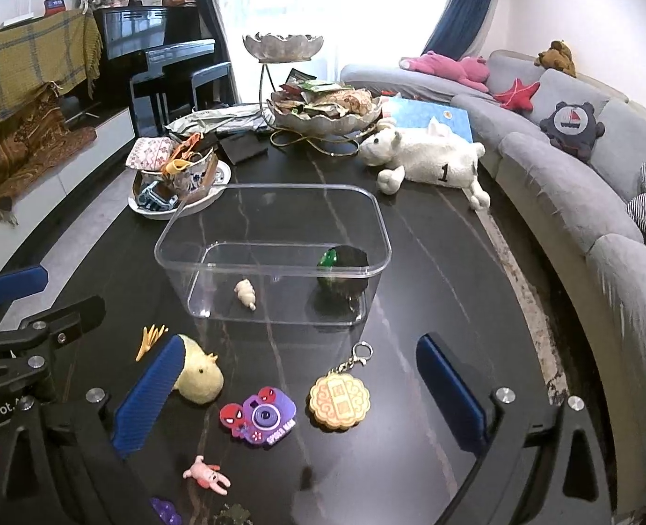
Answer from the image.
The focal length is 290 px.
Estimate the true distance between pixel column 514, row 122 and pixel column 183, row 219.
[A] 983mm [B] 2544mm [C] 1581mm
C
What's the depth of pixel column 183, row 219 in this frame?
[A] 631mm [B] 316mm
B
What distance is pixel column 55, row 238 from the camera at?
[A] 964mm [B] 439mm
A
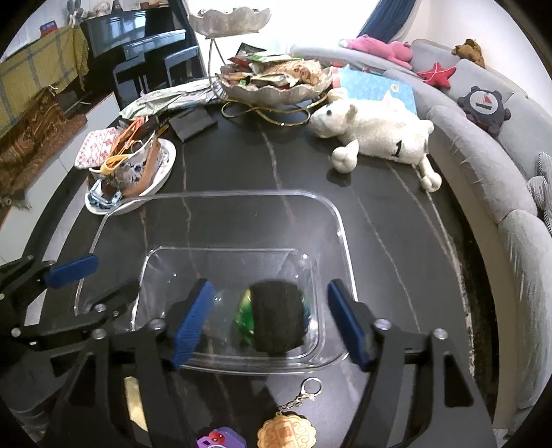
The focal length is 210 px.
Estimate the true distance between pixel column 438, row 282 and pixel column 363, row 378.
[A] 176mm [B] 93mm [C] 49mm
A
What's the depth of pixel column 169, row 62 in this frame?
[A] 3116mm [B] 827mm [C] 2003mm [D] 1287mm
D
What distance is pixel column 363, row 378 from the camera at?
[A] 246mm [B] 116mm [C] 79mm [D] 169mm
D
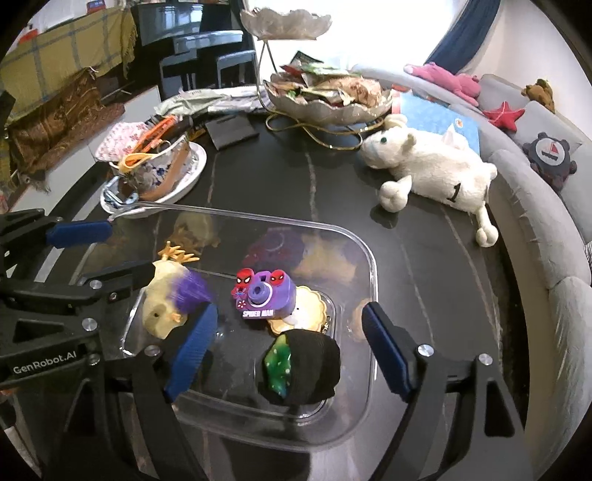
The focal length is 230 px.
Estimate the true distance between pixel column 181, row 168 and pixel column 176, row 278.
[A] 1005mm [B] 210mm [C] 459mm [D] 96mm
B
What's the depth of pixel column 140, row 106 in this frame?
[A] 1040mm [B] 2369mm [C] 1570mm [D] 689mm
A
What distance is pixel column 365, row 87 from the camera at?
[A] 355mm [B] 698mm [C] 92mm [D] 180mm
A
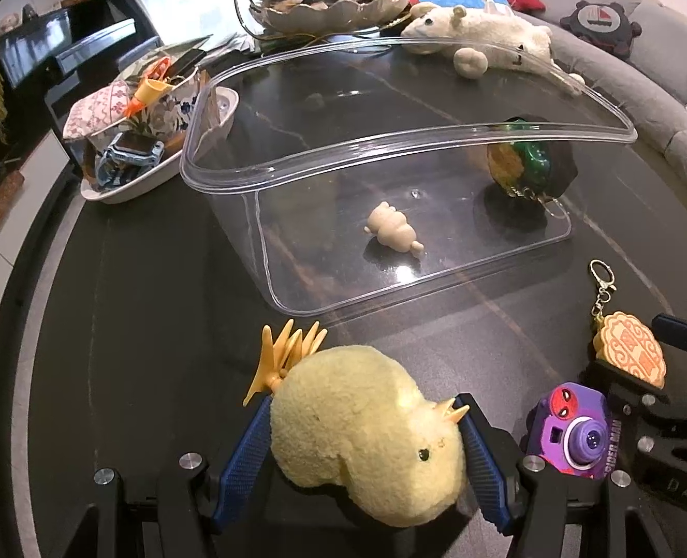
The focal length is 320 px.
Estimate the true distance between pixel column 220, row 399 and pixel column 498, row 108.
[A] 169mm [B] 387mm [C] 256mm [D] 584mm
B
What's the depth of pixel column 220, row 399 in this frame?
[A] 76mm [B] 149mm [C] 292mm [D] 571mm
B
What distance is pixel column 397, row 146 from the camera at?
[A] 58mm [B] 92mm [C] 146mm
B
